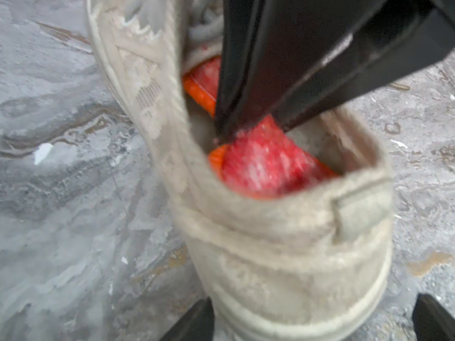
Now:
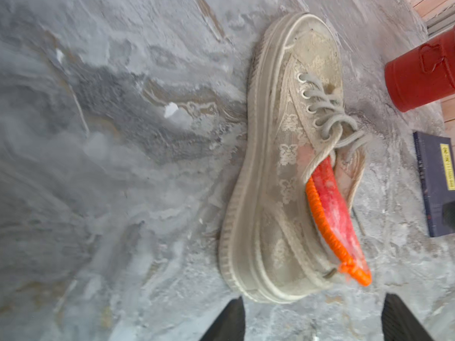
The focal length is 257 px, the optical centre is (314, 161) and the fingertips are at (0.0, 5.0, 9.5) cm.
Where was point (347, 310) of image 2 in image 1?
out of view
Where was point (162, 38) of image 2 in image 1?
[13, 89]
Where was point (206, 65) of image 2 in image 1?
[81, 84]
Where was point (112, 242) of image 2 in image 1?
out of view
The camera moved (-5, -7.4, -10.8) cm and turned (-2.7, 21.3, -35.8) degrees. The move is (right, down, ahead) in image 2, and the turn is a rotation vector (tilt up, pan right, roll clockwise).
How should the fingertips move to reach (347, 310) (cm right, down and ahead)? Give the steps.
Match in image 1: out of view, so can't triangulate
Estimated depth ≈ 27.2 cm
Right of the camera ≈ 3.5 cm
Down from the camera ≈ 14.7 cm
From the fingertips = (right, down, depth) - fingertips = (3.5, 14.7, 27.2) - (0.0, 5.0, 9.5) = (3.5, 9.7, 17.7) cm
Would closing now pinch that exact spot? no
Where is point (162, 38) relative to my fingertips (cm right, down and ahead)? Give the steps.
Match in image 1: (13, 89)
Lens distortion: small
With the camera's turn undone = (13, 89) rotated by (2.7, -21.3, 35.8) degrees = (-183, -337)
Shift in y = -337 - 38 = -375 px
Pixels from centre = -337 - 161 = -498 px
Depth = (focal length × move down - pixels from centre × move ahead) / shift = (257 × (-7.4) - (-498) × (-10.8)) / (-375) = (-1901.8 - 5378.4) / (-375) = -7280.2 / (-375) = 19.4 cm
Right of the camera ≈ -11.5 cm
Down from the camera ≈ -8.8 cm
From the fingertips = (right, down, depth) - fingertips = (-11.5, -8.8, 19.4) - (0.0, 5.0, 9.5) = (-11.5, -13.8, 9.9) cm
Would closing now pinch that exact spot? no
